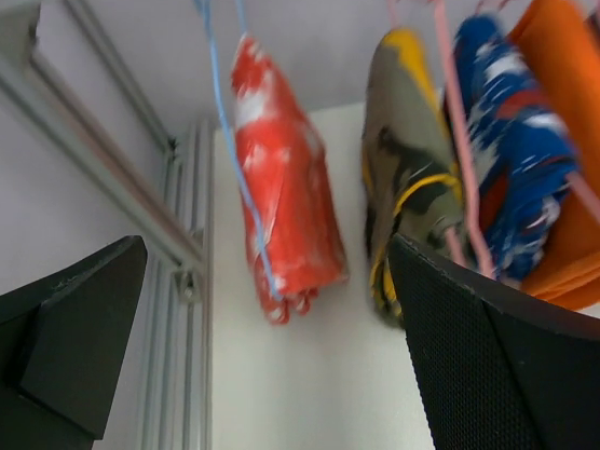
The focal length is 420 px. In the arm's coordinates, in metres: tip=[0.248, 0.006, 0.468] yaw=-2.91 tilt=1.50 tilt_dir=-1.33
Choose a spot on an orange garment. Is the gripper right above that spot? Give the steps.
Orange garment: at (280, 147)
Where the gripper would land: (349, 422)
Offset right in the image ≈ -0.025 m
Offset up in the image ≈ 0.203 m
Image right, in the arm's axes = (cos(yaw), sin(yaw)) = (cos(-2.91), sin(-2.91)) = (-0.973, -0.230)
Image up, in the arm's axes = (-sin(yaw), cos(yaw)) = (0.230, -0.973)
Move = offset right × image right + offset up × image up = -0.025 × (-0.973, -0.230) + 0.203 × (0.230, -0.973) = (0.071, -0.192) m
New position = tip + move = (0.248, 0.006) + (0.071, -0.192) = (0.319, -0.186) m
Distance to move = √(0.071² + (-0.192)²) = 0.205 m
Lined up (within 0.02 m)? 0.205 ≥ 0.02, so no
